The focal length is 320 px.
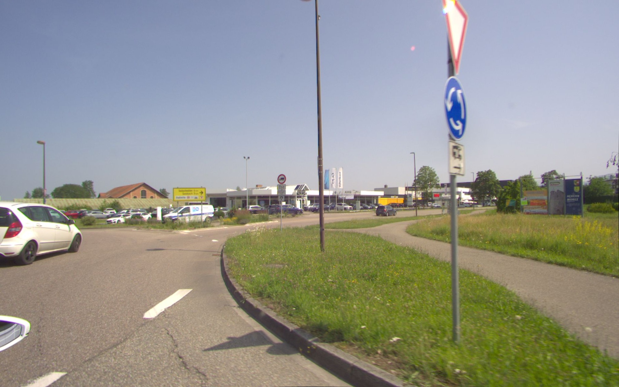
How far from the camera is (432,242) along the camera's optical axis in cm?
1348

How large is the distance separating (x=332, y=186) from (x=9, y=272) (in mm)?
53454

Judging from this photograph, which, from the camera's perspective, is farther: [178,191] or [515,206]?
[515,206]

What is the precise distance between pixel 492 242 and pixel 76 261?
13337mm

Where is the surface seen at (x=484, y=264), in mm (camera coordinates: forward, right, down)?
(8296, 4574, 1639)

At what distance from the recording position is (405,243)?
521 inches

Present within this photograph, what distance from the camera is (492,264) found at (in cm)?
831

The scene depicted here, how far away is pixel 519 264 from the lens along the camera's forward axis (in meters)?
8.18

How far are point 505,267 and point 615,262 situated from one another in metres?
2.21

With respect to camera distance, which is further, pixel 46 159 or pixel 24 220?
pixel 46 159

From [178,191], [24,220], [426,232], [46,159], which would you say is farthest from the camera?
[46,159]

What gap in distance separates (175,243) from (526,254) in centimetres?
1285

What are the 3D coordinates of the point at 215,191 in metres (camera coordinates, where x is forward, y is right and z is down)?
(75.97, -22.67, -1.91)

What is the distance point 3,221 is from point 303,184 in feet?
214

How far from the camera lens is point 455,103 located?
3.03 metres

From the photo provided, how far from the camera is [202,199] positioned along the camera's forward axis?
24.4m

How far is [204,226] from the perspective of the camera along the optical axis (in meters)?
23.7

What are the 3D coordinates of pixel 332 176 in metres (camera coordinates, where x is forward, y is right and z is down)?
(59.13, 4.24, -4.17)

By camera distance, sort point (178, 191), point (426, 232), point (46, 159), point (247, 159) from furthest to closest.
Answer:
point (247, 159)
point (46, 159)
point (178, 191)
point (426, 232)

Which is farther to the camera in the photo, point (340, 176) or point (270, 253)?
point (340, 176)

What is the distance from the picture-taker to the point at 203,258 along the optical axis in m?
9.49

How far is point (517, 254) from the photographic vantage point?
30.7 feet

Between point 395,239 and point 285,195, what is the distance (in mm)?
7216
